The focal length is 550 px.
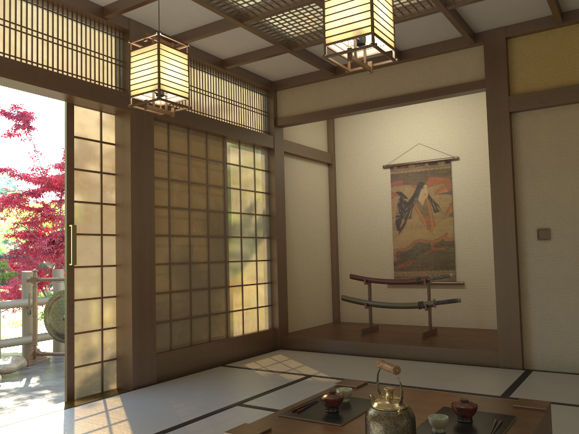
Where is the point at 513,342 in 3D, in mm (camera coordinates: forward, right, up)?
(4680, 1921, -1076)

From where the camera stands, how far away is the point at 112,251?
14.6 feet

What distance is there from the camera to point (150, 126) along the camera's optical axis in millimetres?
4617

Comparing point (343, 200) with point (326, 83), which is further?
point (343, 200)

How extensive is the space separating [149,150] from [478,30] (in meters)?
3.10

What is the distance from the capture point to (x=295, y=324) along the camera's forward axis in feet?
21.1

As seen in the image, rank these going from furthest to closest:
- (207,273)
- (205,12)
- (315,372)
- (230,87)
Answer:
(230,87) → (207,273) → (315,372) → (205,12)

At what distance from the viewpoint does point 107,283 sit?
14.4 feet

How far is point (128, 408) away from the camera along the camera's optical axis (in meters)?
3.73

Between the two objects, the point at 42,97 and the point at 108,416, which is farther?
the point at 42,97

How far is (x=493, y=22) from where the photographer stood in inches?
188

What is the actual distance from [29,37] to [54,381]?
3.11 metres

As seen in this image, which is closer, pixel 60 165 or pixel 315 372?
pixel 315 372

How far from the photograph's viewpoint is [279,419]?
7.38ft

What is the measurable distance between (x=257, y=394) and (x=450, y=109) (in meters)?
4.20

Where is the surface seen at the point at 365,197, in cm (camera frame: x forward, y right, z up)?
(708, 99, 26)

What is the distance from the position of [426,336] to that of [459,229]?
1.45 metres

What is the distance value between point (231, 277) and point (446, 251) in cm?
262

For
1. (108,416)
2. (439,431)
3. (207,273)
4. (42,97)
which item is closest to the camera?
(439,431)

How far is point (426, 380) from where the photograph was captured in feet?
14.2

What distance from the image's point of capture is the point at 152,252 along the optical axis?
14.9 ft

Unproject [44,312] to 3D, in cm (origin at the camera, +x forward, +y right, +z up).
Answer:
(612, -273, -107)

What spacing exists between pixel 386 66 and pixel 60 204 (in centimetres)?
485
